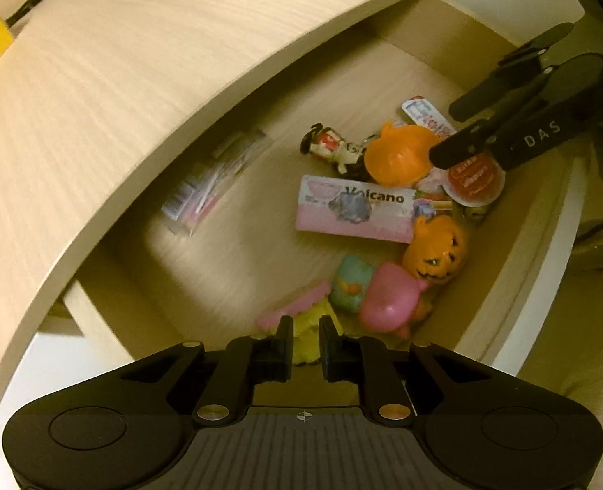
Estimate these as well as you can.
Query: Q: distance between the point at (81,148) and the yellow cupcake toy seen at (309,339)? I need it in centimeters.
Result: approx. 18.4cm
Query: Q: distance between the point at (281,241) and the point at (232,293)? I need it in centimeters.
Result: approx. 5.5cm
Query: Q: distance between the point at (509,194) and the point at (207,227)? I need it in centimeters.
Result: approx. 25.3cm
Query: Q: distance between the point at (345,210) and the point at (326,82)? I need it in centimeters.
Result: approx. 15.3cm
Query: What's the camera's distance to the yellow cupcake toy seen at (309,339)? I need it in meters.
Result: approx. 0.203m
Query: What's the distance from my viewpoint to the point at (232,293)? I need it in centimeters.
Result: approx. 22.3cm
